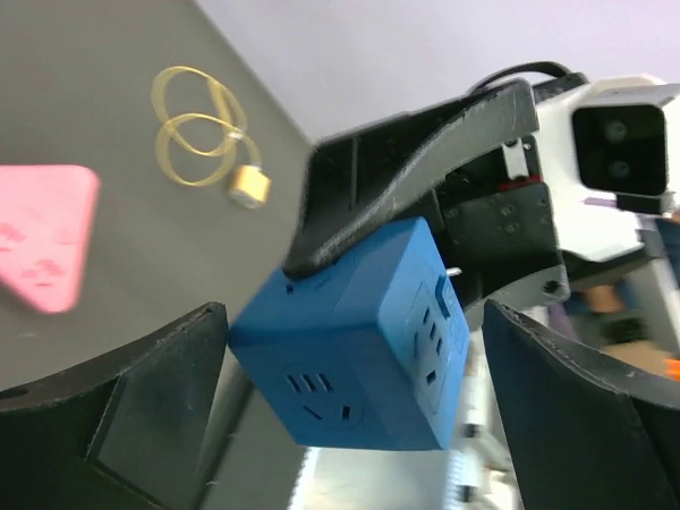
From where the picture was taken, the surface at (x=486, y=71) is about 26.3 inches away.
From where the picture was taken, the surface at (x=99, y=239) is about 18.0 inches away.
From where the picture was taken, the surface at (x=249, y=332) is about 5.2 inches away.
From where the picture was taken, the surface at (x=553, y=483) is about 3.7 inches away.
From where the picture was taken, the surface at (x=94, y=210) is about 18.2 inches away.
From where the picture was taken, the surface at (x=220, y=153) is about 24.3 inches away.
